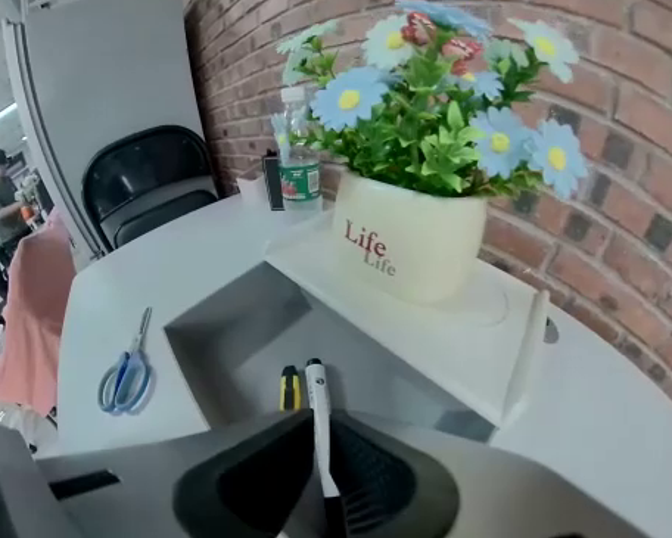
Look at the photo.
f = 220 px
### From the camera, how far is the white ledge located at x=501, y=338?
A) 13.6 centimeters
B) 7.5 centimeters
A) 13.6 centimeters

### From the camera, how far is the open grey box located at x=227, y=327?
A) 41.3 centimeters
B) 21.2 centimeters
B) 21.2 centimeters

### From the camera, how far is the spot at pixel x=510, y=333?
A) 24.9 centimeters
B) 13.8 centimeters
B) 13.8 centimeters

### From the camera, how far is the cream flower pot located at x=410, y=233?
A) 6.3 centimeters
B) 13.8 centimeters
B) 13.8 centimeters

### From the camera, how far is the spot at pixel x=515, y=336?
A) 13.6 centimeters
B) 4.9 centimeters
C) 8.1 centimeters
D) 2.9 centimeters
A) 13.6 centimeters

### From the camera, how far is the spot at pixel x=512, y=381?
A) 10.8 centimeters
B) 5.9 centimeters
A) 10.8 centimeters

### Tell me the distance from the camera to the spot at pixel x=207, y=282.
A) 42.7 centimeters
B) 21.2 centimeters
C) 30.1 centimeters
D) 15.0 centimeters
C) 30.1 centimeters

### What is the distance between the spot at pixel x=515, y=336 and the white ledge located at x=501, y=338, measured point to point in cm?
1.3 centimeters

